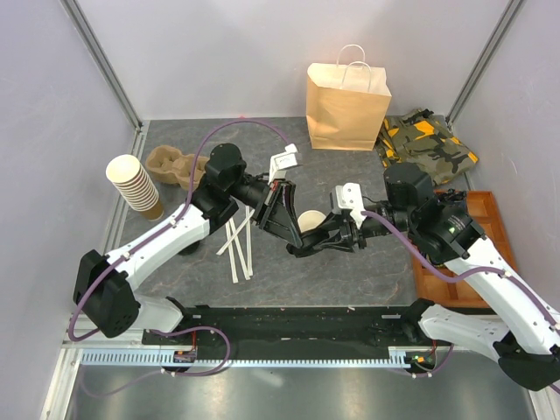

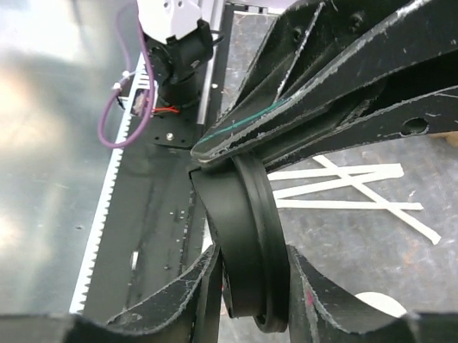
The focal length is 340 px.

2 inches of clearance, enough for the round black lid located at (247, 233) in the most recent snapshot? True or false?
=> true
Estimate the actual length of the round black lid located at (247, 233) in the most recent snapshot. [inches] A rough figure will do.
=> 3 inches
